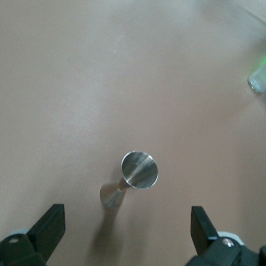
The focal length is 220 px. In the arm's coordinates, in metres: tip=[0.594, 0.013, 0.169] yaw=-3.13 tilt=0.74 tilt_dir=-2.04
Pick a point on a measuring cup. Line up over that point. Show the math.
Measuring cup: at (131, 183)
Spot straight below the gripper: (86, 240)
Error right in the image ~ 0.030 m
Error up in the image ~ 0.054 m
Image right, in the arm's axes = (cos(yaw), sin(yaw)) = (cos(-3.13), sin(-3.13)) = (-1.000, -0.012)
Image up, in the arm's axes = (-sin(yaw), cos(yaw)) = (0.012, -1.000)
Move = error right * image right + error up * image up = 0.030 * (-1.000, -0.012) + 0.054 * (0.012, -1.000) = (-0.029, -0.054) m
Goal = tip + move = (0.594, 0.013) + (-0.029, -0.054) = (0.565, -0.041) m
Distance to move = sqrt((-0.029)**2 + (-0.054)**2) = 0.061 m
Lined up already (within 0.02 m)? 0.061 >= 0.02, so no
